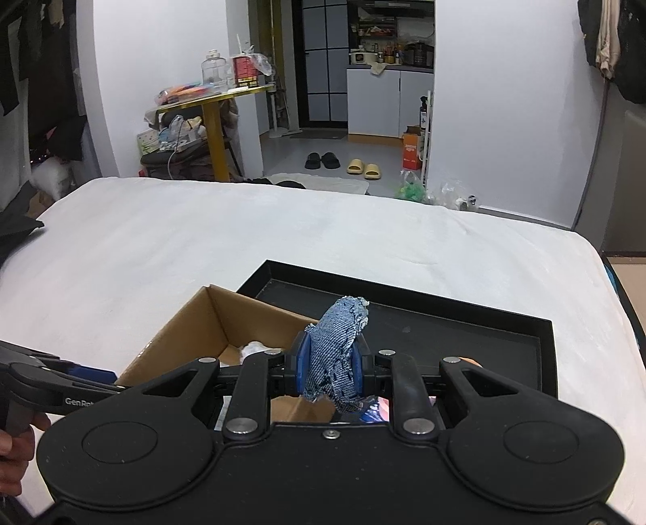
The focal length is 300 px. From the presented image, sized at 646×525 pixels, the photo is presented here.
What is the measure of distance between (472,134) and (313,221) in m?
1.154

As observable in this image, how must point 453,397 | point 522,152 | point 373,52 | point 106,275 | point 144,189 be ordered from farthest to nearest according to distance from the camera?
point 373,52, point 522,152, point 144,189, point 106,275, point 453,397

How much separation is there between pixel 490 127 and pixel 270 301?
4.624 feet

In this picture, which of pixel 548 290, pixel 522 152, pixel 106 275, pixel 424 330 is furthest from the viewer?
pixel 522 152

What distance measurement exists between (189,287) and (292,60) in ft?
10.787

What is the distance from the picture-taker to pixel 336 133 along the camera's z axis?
9.791 feet

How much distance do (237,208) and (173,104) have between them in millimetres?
616

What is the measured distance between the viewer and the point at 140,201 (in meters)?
0.794

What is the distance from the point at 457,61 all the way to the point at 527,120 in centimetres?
44.9

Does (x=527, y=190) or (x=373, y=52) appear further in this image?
(x=373, y=52)

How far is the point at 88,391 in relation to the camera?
0.441 ft

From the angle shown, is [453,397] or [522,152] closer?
[453,397]

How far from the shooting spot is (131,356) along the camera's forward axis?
0.347 m

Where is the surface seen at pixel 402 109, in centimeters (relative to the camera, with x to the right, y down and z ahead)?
(65.2, -139.5, 238.0)

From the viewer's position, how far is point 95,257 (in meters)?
0.557

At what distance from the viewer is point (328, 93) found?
294.8 cm

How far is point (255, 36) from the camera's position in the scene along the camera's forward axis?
8.334 ft

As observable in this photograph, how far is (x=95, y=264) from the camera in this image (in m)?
0.534

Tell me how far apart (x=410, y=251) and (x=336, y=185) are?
1.394 m

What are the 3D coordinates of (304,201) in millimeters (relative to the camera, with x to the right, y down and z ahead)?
(-60, -155, 713)

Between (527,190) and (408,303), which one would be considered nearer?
(408,303)

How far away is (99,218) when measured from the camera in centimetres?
73.3

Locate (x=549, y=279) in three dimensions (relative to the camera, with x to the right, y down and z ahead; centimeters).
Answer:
(39.4, 2.4, 43.6)
